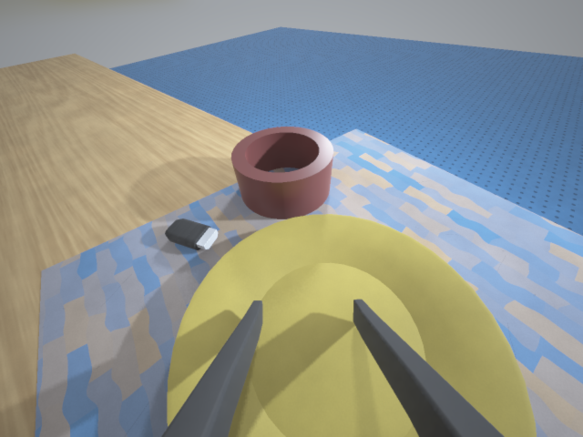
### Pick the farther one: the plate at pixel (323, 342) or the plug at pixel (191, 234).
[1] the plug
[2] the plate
1

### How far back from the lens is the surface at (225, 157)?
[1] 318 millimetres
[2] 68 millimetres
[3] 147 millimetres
1

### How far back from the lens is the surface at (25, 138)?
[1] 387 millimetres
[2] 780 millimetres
1

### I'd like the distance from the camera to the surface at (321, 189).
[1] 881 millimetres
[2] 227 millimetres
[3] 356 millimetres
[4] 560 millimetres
2

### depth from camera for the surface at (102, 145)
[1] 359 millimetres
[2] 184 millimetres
1

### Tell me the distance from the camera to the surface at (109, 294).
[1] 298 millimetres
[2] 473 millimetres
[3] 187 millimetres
3

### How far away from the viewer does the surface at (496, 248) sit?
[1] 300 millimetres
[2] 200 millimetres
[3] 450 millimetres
2

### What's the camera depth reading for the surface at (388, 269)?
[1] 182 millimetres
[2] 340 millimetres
1

